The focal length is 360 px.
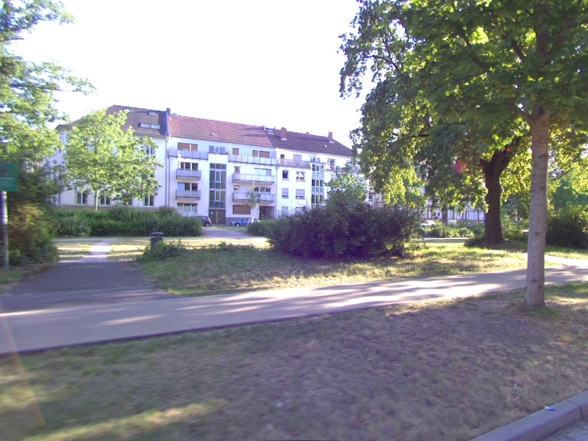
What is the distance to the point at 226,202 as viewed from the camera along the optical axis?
2107 inches

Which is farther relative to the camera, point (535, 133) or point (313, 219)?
point (313, 219)

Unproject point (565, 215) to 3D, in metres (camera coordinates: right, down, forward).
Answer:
(13.82, -0.23, 17.96)

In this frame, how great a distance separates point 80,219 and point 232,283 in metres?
20.3

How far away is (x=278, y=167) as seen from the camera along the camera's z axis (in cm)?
5659

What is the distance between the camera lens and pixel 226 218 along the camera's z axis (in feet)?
176

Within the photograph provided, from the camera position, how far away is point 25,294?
5798mm

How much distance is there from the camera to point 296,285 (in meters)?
6.96

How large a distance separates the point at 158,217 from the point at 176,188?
24478 mm

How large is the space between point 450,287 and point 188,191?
4828cm

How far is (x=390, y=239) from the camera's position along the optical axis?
34.3 ft

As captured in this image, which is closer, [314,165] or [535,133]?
[535,133]

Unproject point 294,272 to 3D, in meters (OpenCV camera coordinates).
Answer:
(0.02, 1.11, 7.98)

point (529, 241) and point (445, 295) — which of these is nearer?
point (529, 241)

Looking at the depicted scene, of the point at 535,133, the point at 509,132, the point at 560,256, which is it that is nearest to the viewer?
the point at 535,133

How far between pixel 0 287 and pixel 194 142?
161 ft

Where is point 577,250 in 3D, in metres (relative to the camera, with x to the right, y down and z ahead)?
(12.16, 1.21, 15.07)

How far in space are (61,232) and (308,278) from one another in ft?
67.2

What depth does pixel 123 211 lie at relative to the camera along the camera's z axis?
1023 inches

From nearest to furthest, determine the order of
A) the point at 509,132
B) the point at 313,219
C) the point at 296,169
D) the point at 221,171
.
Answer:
the point at 509,132 → the point at 313,219 → the point at 221,171 → the point at 296,169

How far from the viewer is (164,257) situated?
882 centimetres

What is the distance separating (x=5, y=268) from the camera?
7.14 meters

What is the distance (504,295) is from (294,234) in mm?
5173
